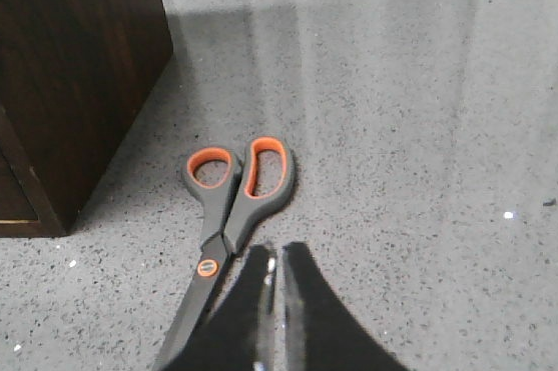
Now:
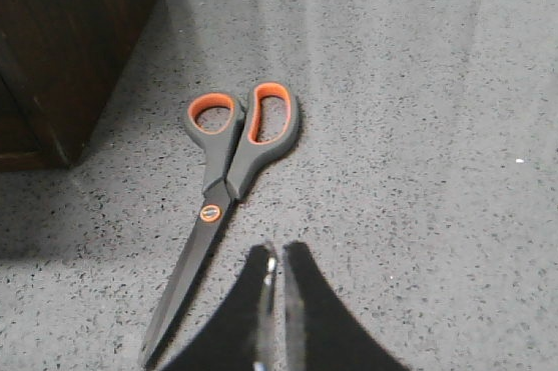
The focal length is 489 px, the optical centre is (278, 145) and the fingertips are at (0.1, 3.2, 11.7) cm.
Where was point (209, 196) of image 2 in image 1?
[206, 250]
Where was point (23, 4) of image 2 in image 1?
[28, 76]
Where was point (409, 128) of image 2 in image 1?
[400, 182]
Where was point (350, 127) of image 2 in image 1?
[343, 181]
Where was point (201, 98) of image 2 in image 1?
[200, 152]
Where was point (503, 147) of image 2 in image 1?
[492, 201]
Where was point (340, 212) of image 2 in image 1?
[334, 266]
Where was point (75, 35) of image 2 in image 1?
[80, 97]
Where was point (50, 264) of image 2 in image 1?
[49, 320]
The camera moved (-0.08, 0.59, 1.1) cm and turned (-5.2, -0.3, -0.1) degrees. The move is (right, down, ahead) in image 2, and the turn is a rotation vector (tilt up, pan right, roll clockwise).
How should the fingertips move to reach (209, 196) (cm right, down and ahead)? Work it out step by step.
Same point in image 1: (206, 250)
Lens distortion: small
With the camera's turn undone = (206, 250) rotated by (5.2, 0.3, 0.1) degrees = (210, 204)
Shift in y = 204 - 196 = 8 px, too small to triangulate
Estimated depth ~ 27.1 cm
Right of the camera = (x - centre x) * depth / focal length = (209 - 278) * 27.1 / 489 = -3.8 cm
Down from the camera = (y - centre y) * depth / focal length = (196 - 145) * 27.1 / 489 = 2.8 cm
Offset = (right, down, depth) - fingertips = (-3.8, 2.8, 27.1) - (0.1, 3.2, 11.7) = (-3.9, -0.4, 15.4) cm
Between the fingers? no
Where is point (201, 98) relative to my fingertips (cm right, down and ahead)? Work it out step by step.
Same point in image 1: (200, 152)
Lens distortion: small
With the camera's turn undone = (200, 152) rotated by (5.2, 0.3, 0.1) degrees = (202, 107)
Shift in y = 107 - 98 = 9 px, too small to triangulate
Estimated depth ~ 33.5 cm
Right of the camera = (x - centre x) * depth / focal length = (201 - 278) * 33.5 / 489 = -5.3 cm
Down from the camera = (y - centre y) * depth / focal length = (98 - 145) * 33.5 / 489 = -3.2 cm
Offset = (right, down, depth) - fingertips = (-5.3, -3.2, 33.5) - (0.1, 3.2, 11.7) = (-5.4, -6.4, 21.8) cm
Between the fingers? no
